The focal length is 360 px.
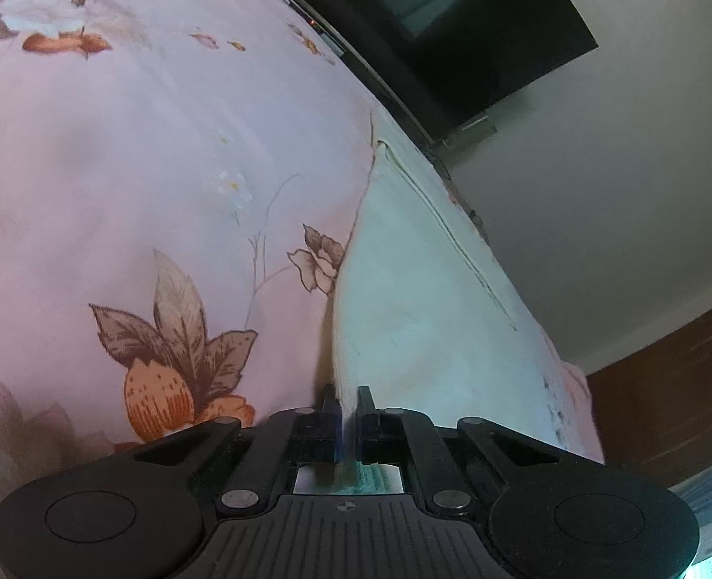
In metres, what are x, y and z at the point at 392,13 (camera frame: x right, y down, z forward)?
(0.117, -0.835, 0.857)

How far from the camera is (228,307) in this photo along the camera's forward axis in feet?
0.436

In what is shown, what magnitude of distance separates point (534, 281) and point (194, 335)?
1.838 m

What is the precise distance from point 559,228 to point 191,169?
1.707 meters

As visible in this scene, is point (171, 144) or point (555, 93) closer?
point (171, 144)

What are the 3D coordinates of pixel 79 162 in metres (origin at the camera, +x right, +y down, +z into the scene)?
(-0.098, -0.047, 0.096)

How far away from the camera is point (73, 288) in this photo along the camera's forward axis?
82 mm

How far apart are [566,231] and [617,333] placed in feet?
2.928

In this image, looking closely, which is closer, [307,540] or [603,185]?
[307,540]

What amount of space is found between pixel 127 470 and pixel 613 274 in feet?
6.839

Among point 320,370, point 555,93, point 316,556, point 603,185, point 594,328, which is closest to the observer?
point 316,556

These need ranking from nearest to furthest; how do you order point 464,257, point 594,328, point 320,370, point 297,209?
1. point 320,370
2. point 297,209
3. point 464,257
4. point 594,328

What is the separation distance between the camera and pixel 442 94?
3.301ft

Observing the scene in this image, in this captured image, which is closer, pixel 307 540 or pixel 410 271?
pixel 307 540

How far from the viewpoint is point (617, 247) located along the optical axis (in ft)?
4.857

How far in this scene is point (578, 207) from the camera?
4.601ft

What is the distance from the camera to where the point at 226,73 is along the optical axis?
201mm

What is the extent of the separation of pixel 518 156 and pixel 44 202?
155.5 centimetres

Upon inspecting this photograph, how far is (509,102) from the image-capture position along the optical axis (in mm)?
1194

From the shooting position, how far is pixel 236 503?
0.186ft

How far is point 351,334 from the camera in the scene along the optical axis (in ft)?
0.592

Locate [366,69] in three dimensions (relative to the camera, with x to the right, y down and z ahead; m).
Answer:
(0.038, -0.693, 0.992)

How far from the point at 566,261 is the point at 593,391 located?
2.923 ft
